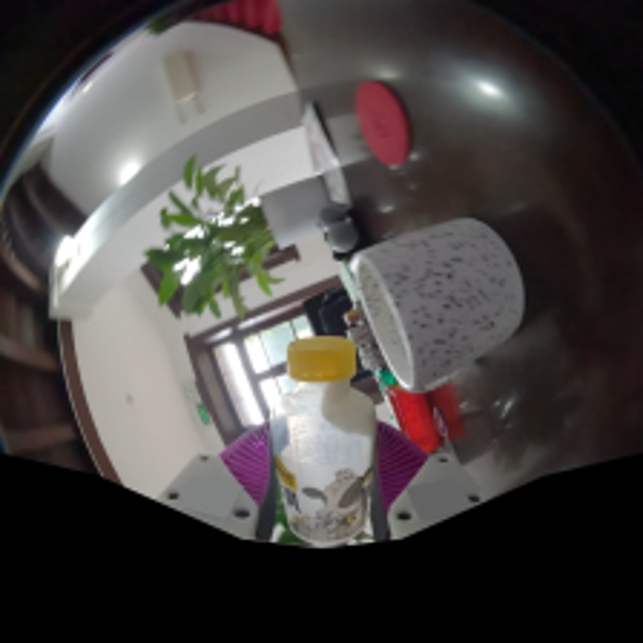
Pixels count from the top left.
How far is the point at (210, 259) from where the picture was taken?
59.9 cm or so.
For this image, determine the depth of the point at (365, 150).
It's roughly 23.8 cm from the lens.
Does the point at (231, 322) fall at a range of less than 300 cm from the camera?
No.
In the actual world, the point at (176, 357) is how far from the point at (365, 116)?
Straight line: 415.6 cm.
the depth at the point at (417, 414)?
It's about 39.4 cm away.
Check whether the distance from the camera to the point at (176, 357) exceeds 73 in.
Yes.
